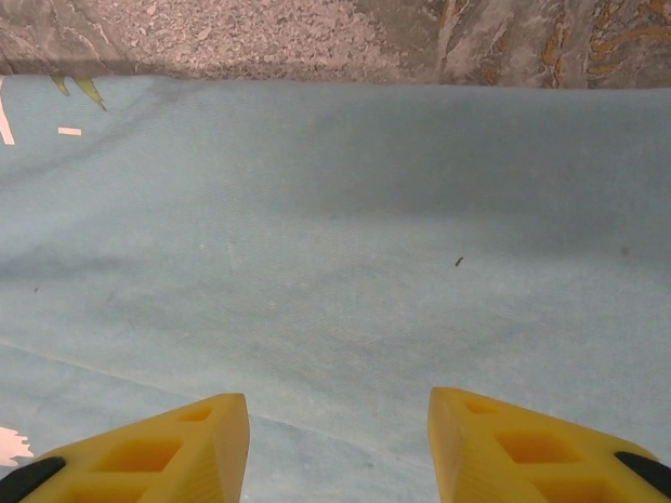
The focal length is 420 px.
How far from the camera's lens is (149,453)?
0.073m

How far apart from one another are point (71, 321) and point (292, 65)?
15.2 cm

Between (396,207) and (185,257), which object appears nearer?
(396,207)

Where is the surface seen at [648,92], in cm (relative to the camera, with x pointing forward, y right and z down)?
(11.8, 8.8, -4.5)

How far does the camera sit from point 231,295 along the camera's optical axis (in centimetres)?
16.8

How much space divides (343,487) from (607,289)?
0.126m

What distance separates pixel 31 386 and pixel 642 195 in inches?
10.71

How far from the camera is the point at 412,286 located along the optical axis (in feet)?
0.484

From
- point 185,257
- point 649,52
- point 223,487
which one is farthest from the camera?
point 185,257

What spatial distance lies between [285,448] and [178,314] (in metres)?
0.072

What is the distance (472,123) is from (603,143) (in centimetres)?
3.8

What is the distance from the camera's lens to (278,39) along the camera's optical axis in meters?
0.141

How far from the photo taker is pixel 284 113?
14.6cm

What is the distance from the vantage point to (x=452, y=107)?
0.132m

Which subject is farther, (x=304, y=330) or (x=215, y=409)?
(x=304, y=330)

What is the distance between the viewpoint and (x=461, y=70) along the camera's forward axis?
5.07 inches

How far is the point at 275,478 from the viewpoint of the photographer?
0.182 metres

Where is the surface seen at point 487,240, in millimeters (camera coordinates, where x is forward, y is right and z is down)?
(138, 50, -4)

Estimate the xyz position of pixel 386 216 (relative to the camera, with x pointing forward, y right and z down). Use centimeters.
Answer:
(14.5, 1.8, -1.2)

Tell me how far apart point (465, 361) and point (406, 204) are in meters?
0.059

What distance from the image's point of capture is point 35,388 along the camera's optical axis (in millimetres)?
210

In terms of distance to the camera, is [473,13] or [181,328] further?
[181,328]

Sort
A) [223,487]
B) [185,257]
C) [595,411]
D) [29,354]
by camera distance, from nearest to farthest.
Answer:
[223,487] → [595,411] → [185,257] → [29,354]
